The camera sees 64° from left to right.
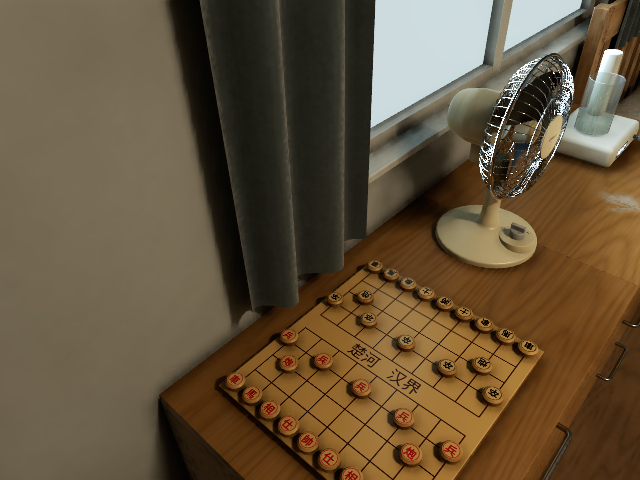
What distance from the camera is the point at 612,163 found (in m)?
1.34

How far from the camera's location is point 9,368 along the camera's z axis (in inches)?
24.03

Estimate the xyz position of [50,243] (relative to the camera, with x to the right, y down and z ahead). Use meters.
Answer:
(-0.307, 0.004, 0.585)

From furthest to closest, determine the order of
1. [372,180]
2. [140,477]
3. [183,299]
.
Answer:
[372,180], [140,477], [183,299]

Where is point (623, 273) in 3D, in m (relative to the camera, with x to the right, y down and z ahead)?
(0.598, 0.066, 1.011)

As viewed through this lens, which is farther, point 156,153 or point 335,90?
point 335,90

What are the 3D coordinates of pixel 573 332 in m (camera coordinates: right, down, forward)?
(0.444, 0.162, 0.899)

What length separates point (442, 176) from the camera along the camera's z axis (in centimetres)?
130.7

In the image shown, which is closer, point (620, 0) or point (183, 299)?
point (183, 299)

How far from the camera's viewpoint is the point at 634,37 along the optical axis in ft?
6.55

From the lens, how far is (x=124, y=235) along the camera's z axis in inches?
25.84

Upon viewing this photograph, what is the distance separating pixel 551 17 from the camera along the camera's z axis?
1.60 metres

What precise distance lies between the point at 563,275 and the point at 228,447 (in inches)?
27.83

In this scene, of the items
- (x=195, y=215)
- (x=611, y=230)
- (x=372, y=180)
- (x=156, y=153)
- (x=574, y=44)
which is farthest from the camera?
(x=574, y=44)

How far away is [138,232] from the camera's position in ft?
2.20

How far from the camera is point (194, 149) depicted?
0.69 meters

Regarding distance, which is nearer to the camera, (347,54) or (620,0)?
(347,54)

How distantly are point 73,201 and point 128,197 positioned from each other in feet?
0.23

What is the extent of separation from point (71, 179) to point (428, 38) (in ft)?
2.78

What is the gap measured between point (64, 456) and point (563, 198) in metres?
1.14

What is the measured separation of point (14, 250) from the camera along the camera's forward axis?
1.829ft

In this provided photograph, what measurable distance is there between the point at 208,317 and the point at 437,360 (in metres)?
0.38

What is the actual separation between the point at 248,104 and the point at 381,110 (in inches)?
19.96
